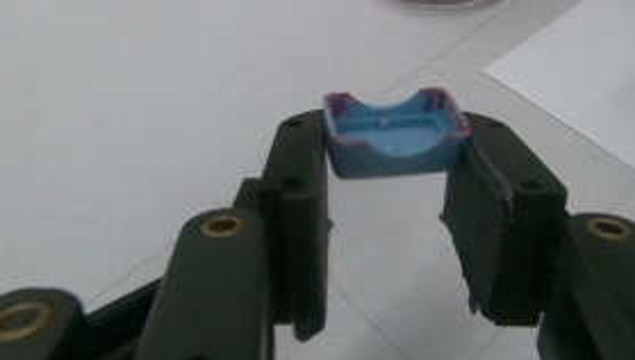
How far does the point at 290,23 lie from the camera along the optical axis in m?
0.229

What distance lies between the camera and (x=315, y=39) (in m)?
0.221

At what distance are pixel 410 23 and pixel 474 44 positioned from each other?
30 millimetres

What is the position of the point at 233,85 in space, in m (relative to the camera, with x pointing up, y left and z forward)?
(0.039, 0.034, 0.208)

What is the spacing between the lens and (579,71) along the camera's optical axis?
19.3 cm

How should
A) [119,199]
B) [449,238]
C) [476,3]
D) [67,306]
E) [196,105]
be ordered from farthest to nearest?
1. [476,3]
2. [196,105]
3. [119,199]
4. [449,238]
5. [67,306]

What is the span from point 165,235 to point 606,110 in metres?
0.166

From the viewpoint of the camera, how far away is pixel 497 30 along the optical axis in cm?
21.4

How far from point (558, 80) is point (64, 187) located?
0.628 feet

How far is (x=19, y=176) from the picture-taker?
0.618ft

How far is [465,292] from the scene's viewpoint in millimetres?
143

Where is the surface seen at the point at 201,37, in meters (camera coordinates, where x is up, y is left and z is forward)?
(0.064, 0.052, 0.230)

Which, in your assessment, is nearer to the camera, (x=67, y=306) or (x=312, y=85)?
(x=67, y=306)

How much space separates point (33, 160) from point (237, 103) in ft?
0.259

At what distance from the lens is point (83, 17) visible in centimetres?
24.8

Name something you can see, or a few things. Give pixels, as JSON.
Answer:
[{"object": "blue cap", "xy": [394, 135]}]

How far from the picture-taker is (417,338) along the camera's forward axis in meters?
0.136

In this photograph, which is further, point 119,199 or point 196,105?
point 196,105
